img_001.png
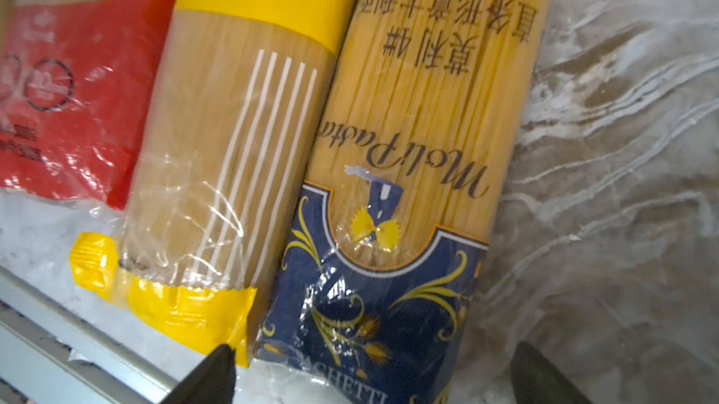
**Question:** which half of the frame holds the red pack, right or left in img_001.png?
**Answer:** Left.

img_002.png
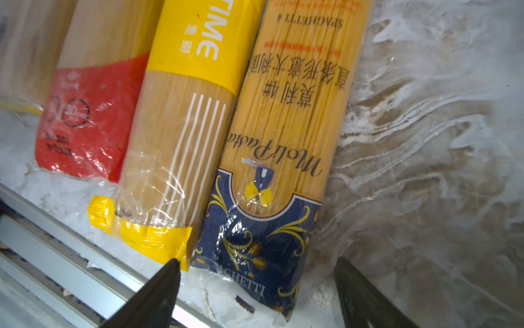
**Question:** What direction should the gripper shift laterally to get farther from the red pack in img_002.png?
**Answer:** Right.

